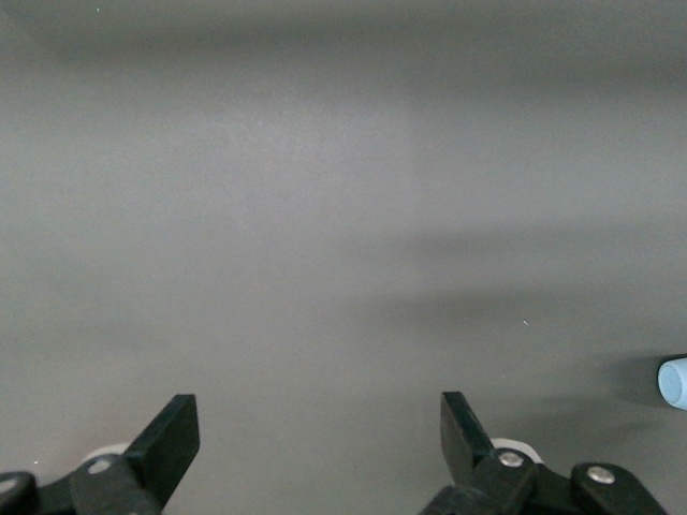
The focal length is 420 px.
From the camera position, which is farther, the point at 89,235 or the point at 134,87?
the point at 89,235

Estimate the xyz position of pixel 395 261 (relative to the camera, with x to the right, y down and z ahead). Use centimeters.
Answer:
(6.0, -0.1, 51.3)

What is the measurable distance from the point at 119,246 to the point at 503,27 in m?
0.525

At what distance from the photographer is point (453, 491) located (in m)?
0.088

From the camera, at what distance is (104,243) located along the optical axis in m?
0.530

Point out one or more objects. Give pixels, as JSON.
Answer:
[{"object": "cup", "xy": [675, 384]}]

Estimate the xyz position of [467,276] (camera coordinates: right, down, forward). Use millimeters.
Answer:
(148, 17, 512)

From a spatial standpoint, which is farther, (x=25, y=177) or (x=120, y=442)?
(x=120, y=442)

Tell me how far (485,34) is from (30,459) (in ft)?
2.755

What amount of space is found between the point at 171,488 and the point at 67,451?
0.634 m

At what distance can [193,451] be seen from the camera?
151 mm

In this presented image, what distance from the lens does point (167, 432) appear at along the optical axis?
126mm

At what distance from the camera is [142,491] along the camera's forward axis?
91 millimetres

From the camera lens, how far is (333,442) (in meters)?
0.574

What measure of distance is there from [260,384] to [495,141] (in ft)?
1.403

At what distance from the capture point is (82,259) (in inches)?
21.13

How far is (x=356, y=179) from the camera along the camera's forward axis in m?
0.494

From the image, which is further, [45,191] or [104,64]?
[45,191]
